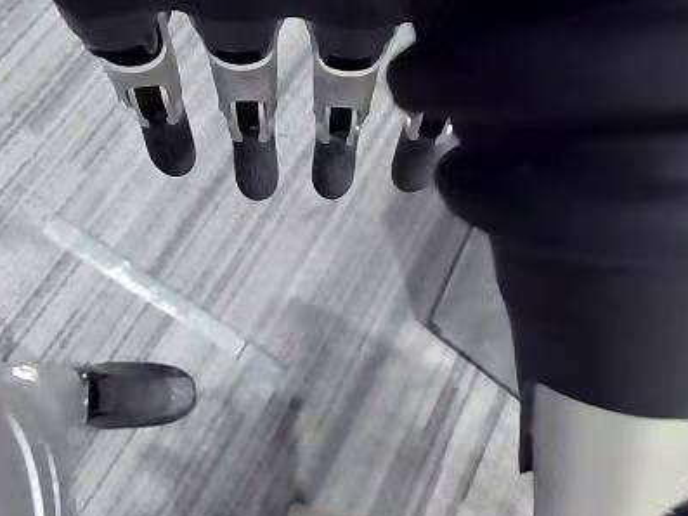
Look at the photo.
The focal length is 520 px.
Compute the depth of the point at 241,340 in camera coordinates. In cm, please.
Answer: 59.6 cm
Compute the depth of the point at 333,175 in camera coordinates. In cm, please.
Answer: 17.8 cm
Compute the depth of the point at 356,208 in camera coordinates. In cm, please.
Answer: 67.7 cm
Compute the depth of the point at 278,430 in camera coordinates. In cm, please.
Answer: 59.0 cm
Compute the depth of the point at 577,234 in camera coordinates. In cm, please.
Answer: 4.7 cm
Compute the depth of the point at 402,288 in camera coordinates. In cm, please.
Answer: 68.0 cm
